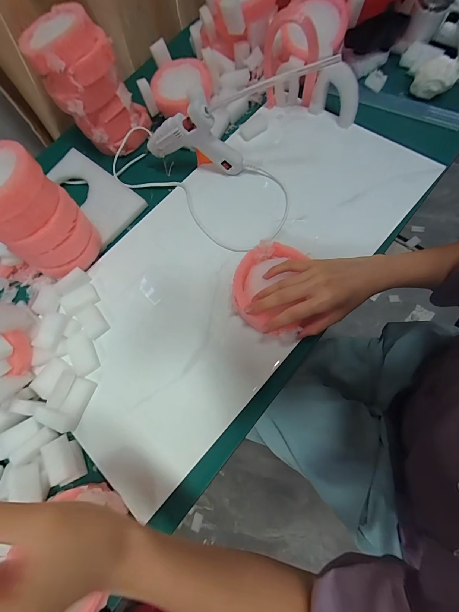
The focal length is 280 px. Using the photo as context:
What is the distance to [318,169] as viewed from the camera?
0.433 metres

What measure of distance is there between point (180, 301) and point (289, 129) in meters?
0.329

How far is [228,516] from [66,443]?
0.818 metres

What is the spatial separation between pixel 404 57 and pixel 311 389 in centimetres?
56.7

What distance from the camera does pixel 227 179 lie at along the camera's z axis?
445 millimetres

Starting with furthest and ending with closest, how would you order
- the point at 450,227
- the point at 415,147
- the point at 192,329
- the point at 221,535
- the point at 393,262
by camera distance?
the point at 450,227, the point at 221,535, the point at 415,147, the point at 192,329, the point at 393,262

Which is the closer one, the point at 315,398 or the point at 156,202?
the point at 315,398

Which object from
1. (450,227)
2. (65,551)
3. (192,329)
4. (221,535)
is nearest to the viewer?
(65,551)

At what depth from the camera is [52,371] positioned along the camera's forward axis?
36.8 cm

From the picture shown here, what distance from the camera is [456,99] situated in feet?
1.458

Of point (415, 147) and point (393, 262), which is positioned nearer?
point (393, 262)

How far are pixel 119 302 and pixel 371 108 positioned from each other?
1.637 feet

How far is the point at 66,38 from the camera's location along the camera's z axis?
351mm

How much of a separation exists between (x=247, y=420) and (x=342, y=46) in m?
0.585

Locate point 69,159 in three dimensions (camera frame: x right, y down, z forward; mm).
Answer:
(-268, -245, 477)

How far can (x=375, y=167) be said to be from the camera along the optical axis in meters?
0.417

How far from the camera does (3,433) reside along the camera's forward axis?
0.336 metres

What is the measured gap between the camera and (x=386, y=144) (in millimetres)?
430

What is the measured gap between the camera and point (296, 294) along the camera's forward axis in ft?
0.971

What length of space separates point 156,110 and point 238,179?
199mm

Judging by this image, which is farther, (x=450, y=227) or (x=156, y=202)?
(x=450, y=227)

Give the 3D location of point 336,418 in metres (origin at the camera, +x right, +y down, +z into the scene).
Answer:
(0.151, 0.158, 0.402)

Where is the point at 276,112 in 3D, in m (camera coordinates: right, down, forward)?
(0.078, -0.322, 0.473)
